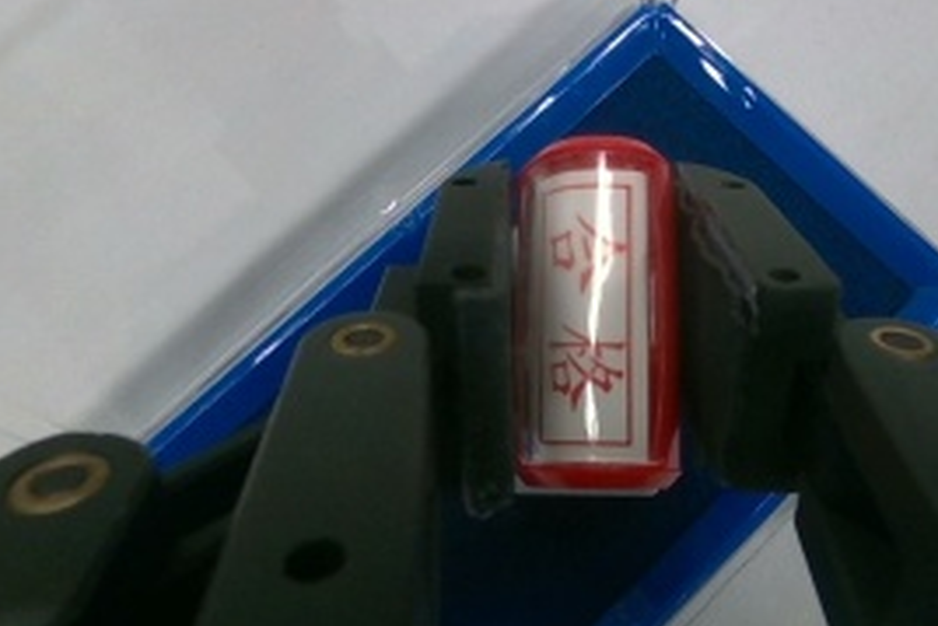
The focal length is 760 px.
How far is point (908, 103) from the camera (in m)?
0.16
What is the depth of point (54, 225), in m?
0.15
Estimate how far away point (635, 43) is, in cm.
14.4
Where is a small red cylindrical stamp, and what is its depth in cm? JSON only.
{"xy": [596, 295], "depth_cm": 10.1}
